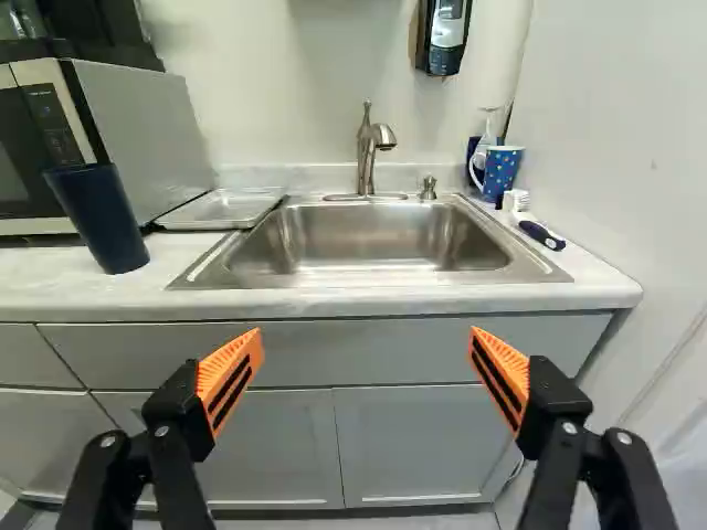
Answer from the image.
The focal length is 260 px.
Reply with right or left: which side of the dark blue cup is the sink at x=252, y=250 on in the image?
right
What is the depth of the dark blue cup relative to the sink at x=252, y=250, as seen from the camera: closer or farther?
closer
